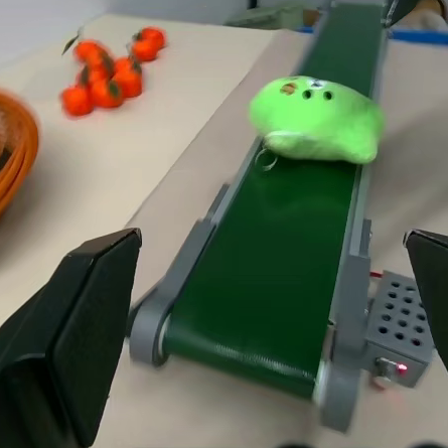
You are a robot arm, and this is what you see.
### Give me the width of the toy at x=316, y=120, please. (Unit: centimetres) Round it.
The estimated width of the toy at x=316, y=120 is 6 centimetres.

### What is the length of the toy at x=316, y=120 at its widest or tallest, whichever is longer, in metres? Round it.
Physically, the toy at x=316, y=120 is about 0.10 metres in length.

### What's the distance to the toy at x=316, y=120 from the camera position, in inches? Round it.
Relative to the camera, the toy at x=316, y=120 sits at a depth of 11 inches.

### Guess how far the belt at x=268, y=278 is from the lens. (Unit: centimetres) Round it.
The z-distance from the camera to the belt at x=268, y=278 is 22 centimetres.

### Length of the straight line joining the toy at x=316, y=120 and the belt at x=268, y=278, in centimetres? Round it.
Between the toy at x=316, y=120 and the belt at x=268, y=278, the distance is 12 centimetres.

